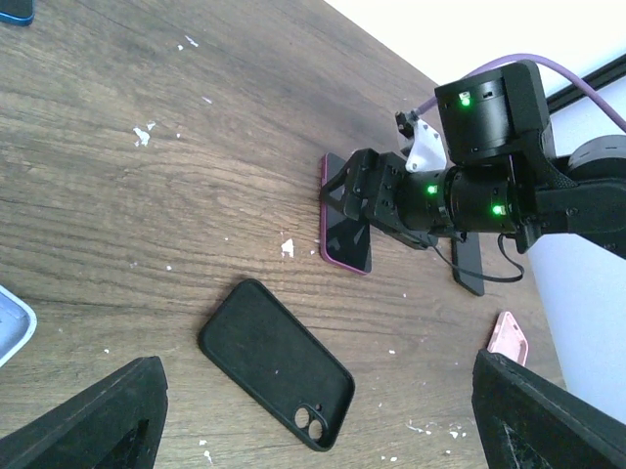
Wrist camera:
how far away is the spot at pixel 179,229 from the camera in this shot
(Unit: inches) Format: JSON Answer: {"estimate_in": 12.3}
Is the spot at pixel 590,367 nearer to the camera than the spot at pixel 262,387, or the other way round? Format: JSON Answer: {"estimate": "spot at pixel 262,387"}
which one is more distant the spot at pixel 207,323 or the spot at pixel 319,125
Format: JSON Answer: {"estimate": "spot at pixel 319,125"}
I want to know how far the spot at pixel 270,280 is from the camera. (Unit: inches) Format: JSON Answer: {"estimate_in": 13.9}
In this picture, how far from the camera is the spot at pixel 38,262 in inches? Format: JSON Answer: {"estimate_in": 9.6}
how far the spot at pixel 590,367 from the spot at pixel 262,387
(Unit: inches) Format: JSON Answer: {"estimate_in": 27.4}
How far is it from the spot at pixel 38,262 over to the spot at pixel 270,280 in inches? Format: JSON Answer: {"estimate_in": 7.0}
